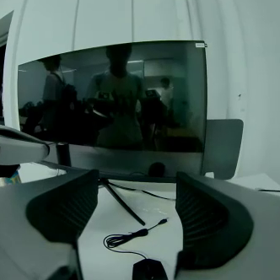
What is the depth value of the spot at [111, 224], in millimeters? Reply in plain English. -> Seen from the camera, the spot at [111, 224] lies at a depth of 329 mm.
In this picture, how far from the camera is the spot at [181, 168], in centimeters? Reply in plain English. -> The distance between the lens and the spot at [181, 168] is 32.6 cm.
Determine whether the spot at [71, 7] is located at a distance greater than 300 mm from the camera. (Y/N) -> Y
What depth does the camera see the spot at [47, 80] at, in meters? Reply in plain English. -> Seen from the camera, the spot at [47, 80] lies at a depth of 0.300 m.
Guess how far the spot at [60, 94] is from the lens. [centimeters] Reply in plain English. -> The range from the camera to the spot at [60, 94] is 30.8 cm.
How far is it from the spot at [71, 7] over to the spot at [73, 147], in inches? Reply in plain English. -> Measured in 3D, the distance from the spot at [71, 7] to the spot at [73, 147] is 28.0 in.
